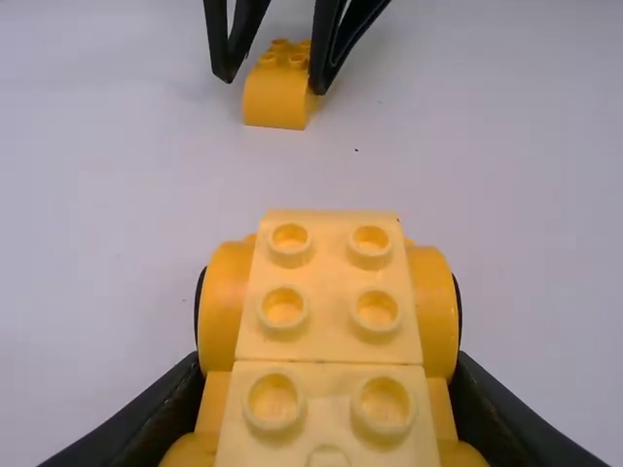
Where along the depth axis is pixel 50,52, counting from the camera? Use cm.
27.5
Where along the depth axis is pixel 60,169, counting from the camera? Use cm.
18.2
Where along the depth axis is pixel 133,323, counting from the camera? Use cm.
12.3
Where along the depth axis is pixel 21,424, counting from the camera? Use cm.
10.6
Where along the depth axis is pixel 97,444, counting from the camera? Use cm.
5.8
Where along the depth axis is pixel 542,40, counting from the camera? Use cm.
21.4
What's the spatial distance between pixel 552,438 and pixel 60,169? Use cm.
21.3
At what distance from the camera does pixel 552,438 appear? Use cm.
6.0
